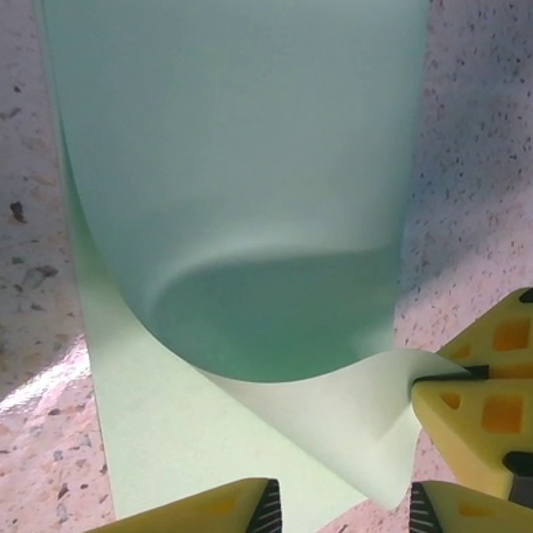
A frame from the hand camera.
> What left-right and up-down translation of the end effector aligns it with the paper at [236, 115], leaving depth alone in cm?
2.4 left, then 5.7 up
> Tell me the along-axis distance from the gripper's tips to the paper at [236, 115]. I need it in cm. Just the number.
5.3
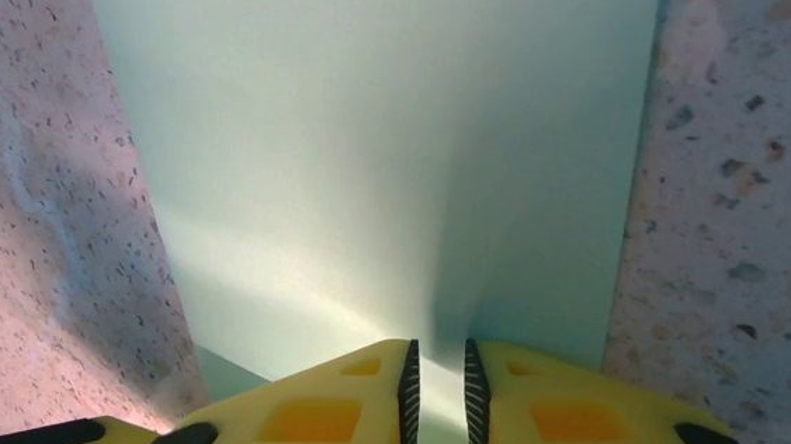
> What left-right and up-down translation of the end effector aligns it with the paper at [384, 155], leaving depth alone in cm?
0.9 left, then 3.5 up
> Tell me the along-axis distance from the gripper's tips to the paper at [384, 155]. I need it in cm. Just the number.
0.9
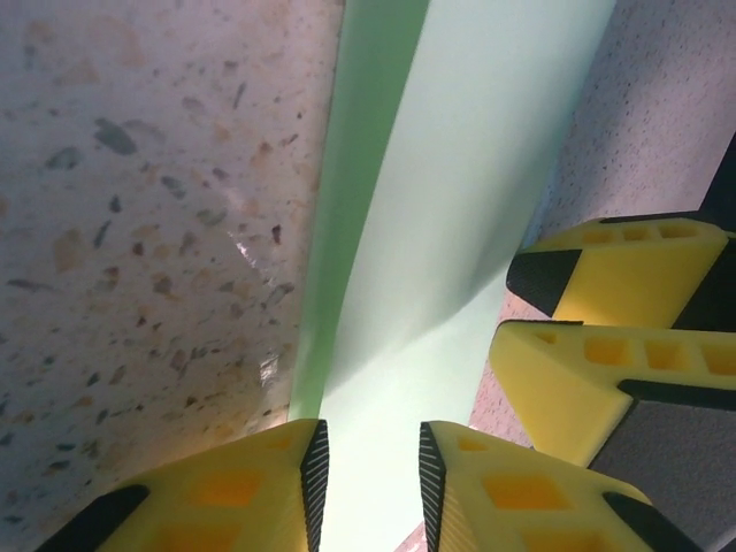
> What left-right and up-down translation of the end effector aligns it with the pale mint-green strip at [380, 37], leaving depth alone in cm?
0.0 right, then 7.4 up
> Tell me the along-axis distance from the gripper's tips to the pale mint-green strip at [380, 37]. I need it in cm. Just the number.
1.8
